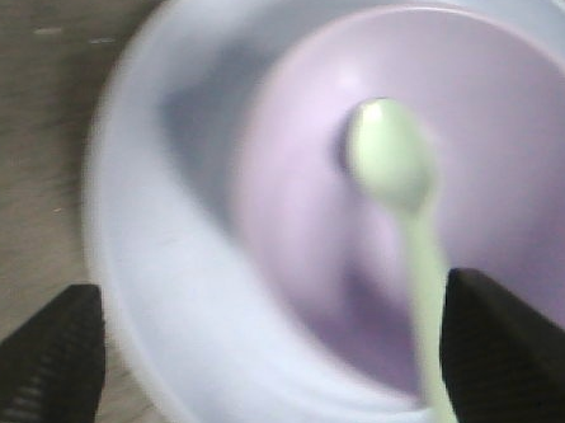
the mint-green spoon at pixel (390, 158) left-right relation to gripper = right
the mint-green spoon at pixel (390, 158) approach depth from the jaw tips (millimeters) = 122
